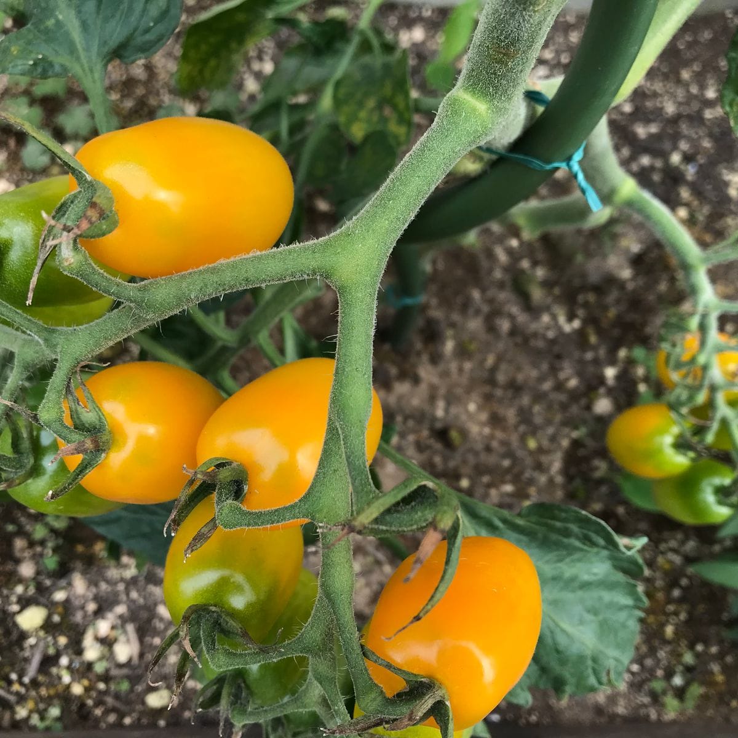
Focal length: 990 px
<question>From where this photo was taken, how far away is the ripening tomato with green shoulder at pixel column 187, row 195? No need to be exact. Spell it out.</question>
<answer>one hundred seventy-one millimetres</answer>
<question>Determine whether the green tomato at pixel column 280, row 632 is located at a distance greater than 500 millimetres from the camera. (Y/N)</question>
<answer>N</answer>
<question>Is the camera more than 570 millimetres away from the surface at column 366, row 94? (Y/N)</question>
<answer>N</answer>
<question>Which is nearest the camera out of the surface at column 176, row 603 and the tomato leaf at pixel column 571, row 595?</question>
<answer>the surface at column 176, row 603</answer>
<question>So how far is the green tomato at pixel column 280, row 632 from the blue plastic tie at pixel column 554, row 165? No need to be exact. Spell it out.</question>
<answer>one hundred six millimetres</answer>
